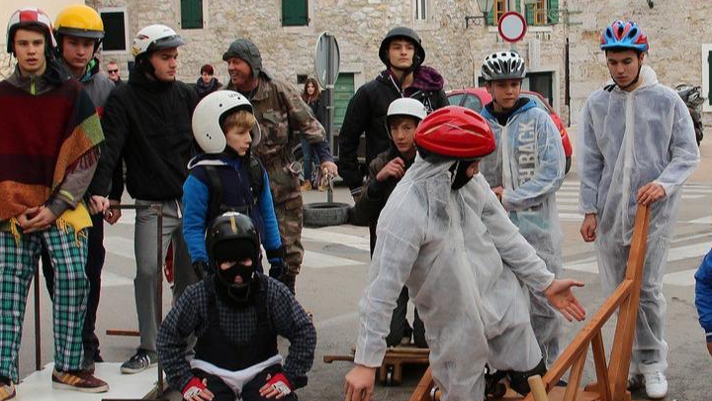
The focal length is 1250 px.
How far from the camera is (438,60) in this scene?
4130cm

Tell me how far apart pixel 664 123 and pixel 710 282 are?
137cm

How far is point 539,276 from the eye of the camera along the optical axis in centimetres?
572

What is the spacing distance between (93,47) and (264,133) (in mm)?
1389

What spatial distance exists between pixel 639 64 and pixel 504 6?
122 ft

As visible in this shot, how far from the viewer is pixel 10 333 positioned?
260 inches

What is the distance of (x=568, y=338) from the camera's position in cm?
827

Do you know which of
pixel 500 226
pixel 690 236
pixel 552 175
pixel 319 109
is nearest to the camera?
pixel 500 226

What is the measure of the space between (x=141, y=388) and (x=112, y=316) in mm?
3198

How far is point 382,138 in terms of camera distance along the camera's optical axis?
7.70 metres

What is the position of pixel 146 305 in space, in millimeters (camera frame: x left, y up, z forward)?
(1203, -609, 7533)

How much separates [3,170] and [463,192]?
2489 millimetres

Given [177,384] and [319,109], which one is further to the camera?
[319,109]

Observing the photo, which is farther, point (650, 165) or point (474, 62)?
point (474, 62)

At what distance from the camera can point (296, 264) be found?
797 centimetres

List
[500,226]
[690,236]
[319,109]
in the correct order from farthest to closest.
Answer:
[319,109] → [690,236] → [500,226]

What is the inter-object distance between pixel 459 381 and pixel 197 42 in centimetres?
3698

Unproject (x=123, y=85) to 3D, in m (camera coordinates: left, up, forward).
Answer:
(1.34, 0.67, 7.51)

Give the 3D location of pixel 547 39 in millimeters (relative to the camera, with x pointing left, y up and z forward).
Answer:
(-6755, 5717, 43681)

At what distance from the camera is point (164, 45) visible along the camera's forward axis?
736 cm

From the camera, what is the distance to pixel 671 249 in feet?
41.3

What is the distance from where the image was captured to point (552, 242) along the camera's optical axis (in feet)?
22.3

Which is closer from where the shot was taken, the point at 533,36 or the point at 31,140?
the point at 31,140
